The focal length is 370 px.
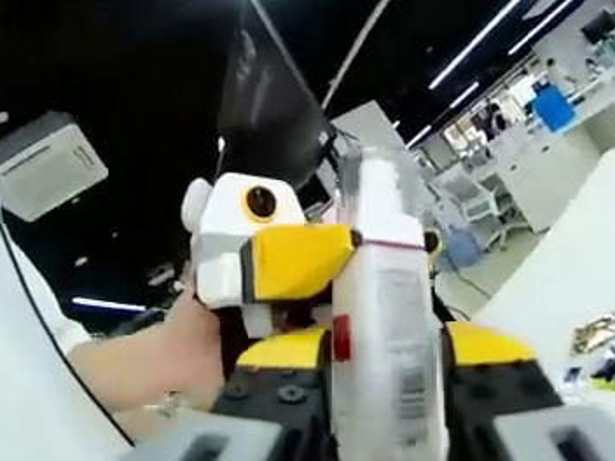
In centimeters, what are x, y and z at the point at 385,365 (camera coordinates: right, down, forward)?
(2.0, 3.9, 9.8)

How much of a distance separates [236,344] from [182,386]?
0.071m

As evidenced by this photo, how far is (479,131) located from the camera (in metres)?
4.808

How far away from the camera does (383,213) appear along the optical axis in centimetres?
11.6

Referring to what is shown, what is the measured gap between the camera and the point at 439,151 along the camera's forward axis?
5.209 metres

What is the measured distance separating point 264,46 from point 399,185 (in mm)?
590

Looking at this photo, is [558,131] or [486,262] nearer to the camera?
[558,131]

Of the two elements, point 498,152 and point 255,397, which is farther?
point 498,152

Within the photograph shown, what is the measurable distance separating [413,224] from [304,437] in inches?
2.97

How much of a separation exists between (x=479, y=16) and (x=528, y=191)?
9.193 ft

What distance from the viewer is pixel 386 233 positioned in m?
0.112

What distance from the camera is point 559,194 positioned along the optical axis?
235.7cm

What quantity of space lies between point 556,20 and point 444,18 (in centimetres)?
222.7

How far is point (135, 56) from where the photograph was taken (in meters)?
2.192

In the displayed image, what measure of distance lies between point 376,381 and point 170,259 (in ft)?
18.711

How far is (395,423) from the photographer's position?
0.306 feet

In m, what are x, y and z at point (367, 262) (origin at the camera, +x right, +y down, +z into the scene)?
(0.018, 0.010, 0.108)

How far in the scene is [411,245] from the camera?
112 mm

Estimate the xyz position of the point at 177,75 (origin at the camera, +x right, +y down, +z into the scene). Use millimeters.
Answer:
(-1084, -1154, 2601)

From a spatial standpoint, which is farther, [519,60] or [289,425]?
[519,60]

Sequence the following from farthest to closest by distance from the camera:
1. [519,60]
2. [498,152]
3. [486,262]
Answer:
[519,60] > [486,262] > [498,152]

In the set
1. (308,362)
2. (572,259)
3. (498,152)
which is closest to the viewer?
(308,362)

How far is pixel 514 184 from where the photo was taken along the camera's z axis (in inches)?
107.14
